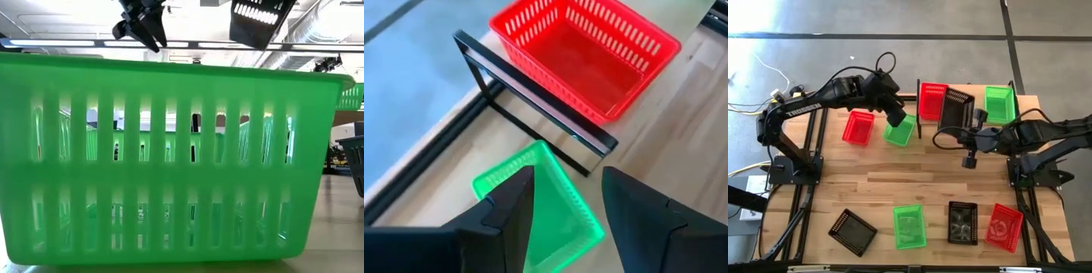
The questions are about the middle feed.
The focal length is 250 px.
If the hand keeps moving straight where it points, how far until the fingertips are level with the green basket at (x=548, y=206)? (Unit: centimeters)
Roughly 21.9 cm ahead of the tips.
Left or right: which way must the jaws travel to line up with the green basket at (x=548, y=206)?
left
